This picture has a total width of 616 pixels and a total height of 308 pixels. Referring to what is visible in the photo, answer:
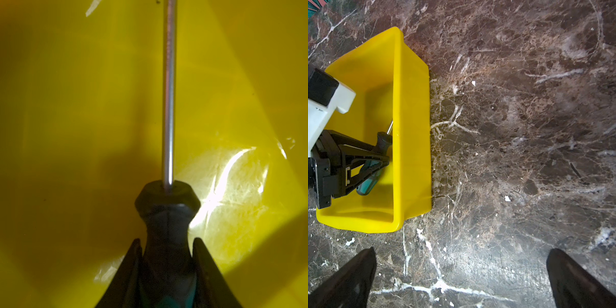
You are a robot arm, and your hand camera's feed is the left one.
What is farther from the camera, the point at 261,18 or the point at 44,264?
the point at 44,264

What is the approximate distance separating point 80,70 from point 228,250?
12.8cm

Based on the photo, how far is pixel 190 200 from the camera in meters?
0.071

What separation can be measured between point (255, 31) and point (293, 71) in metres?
0.023

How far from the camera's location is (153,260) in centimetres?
7.3

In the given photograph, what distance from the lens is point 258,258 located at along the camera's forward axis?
108 millimetres

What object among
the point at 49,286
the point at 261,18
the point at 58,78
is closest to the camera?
the point at 261,18

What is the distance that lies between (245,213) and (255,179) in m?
0.021

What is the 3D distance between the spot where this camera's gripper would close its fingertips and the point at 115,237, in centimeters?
3.2

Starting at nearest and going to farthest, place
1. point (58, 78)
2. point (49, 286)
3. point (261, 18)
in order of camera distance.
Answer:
point (261, 18), point (58, 78), point (49, 286)

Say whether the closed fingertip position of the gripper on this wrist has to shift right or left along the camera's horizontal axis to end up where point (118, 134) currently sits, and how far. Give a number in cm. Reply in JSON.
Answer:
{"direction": "left", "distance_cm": 2.7}

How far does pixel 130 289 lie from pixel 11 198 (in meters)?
0.073

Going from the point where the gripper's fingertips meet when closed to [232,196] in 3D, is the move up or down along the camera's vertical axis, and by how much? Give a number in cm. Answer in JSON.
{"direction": "up", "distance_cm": 2.5}

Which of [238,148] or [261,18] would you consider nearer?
[261,18]

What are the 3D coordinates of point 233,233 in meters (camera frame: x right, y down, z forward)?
(0.050, 0.047, 0.105)

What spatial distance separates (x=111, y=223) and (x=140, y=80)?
75mm

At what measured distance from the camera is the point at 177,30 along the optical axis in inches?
3.24

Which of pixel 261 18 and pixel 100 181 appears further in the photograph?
pixel 100 181

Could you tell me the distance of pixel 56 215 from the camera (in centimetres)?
9.7

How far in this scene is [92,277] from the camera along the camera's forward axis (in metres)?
0.106

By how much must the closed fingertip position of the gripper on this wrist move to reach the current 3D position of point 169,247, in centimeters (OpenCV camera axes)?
(-0.2, -1.3, -2.4)

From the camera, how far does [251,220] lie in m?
0.104

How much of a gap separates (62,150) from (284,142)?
0.118m

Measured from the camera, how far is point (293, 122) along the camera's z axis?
79 mm

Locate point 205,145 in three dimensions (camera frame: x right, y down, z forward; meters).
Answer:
(0.029, -0.004, 0.093)

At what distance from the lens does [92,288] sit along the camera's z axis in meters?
0.107

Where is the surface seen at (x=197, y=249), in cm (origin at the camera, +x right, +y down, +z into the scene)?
(2.1, 4.3, 8.2)
